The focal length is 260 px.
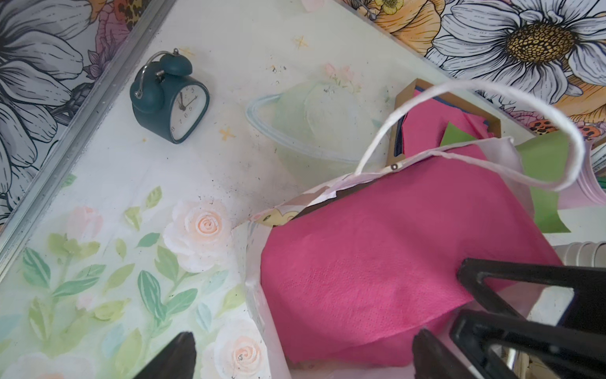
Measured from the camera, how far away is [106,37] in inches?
14.19

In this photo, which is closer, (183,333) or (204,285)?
(183,333)

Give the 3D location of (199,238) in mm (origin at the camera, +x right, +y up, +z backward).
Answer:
(-143, -63, -366)

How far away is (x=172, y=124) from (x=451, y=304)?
13.71 inches

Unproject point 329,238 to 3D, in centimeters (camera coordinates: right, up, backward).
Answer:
(2.1, -3.7, -21.1)

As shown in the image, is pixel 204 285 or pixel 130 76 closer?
pixel 204 285

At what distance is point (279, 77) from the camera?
456 millimetres

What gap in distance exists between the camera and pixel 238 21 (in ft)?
1.488

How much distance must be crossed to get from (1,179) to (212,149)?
0.737 ft

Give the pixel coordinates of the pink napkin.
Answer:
(387, 263)

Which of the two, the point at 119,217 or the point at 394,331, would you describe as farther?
the point at 119,217

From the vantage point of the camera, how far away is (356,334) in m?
0.186

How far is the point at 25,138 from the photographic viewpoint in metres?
0.308

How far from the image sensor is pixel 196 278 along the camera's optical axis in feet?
1.164

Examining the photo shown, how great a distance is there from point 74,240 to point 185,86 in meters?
0.220

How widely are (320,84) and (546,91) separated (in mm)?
507

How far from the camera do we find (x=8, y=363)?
11.16 inches

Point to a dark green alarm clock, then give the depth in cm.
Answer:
(170, 103), 31.5 cm

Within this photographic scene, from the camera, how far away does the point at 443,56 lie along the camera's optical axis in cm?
57.7
